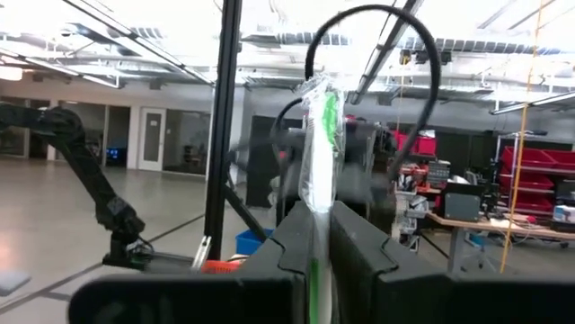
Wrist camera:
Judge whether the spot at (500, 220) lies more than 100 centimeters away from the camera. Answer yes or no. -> Yes
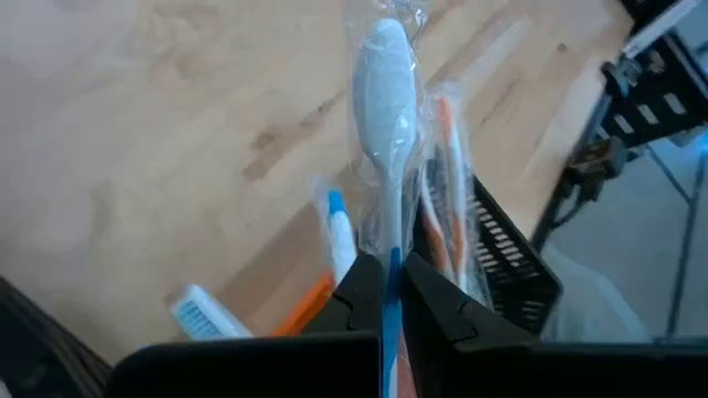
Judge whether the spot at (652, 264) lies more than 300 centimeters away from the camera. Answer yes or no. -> No
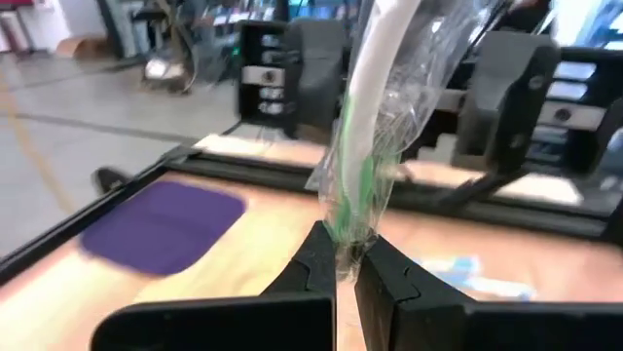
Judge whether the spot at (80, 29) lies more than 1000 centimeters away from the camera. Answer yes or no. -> No
